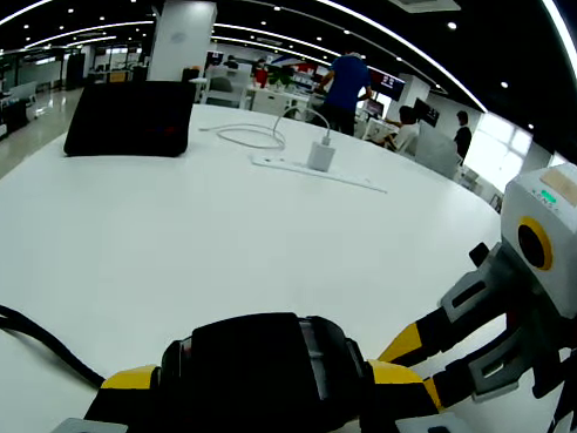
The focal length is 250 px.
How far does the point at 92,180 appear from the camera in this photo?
0.827ft

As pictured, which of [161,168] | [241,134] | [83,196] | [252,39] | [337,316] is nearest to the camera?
[337,316]

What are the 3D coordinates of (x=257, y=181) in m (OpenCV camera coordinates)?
(-0.045, -0.052, 0.363)

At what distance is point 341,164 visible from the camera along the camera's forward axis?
22.79 inches

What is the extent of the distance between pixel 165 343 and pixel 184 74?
17.118ft

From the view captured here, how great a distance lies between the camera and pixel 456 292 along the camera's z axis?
0.137m

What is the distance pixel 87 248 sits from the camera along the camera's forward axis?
0.167 m

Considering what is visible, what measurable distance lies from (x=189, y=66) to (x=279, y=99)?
2.557 metres

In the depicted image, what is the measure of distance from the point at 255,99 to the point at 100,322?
3.319 metres

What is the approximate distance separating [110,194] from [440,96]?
7294 millimetres

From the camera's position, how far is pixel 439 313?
13.9 cm

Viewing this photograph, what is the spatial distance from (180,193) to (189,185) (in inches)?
0.85

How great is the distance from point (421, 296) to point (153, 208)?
1.035ft

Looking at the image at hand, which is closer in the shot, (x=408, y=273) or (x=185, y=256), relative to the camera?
(x=185, y=256)

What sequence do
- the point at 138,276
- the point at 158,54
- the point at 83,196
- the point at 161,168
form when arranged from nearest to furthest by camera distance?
the point at 138,276, the point at 83,196, the point at 161,168, the point at 158,54

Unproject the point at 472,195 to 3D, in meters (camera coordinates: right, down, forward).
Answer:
(1.084, -0.160, 1.178)

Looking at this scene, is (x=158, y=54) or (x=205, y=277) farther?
(x=158, y=54)

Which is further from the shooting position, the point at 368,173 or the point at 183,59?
the point at 183,59

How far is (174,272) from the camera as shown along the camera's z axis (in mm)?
180

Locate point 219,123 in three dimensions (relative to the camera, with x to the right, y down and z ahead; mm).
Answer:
(-175, -247, 606)

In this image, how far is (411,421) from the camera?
4.9cm

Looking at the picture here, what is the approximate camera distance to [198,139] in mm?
466

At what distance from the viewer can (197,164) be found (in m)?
0.358
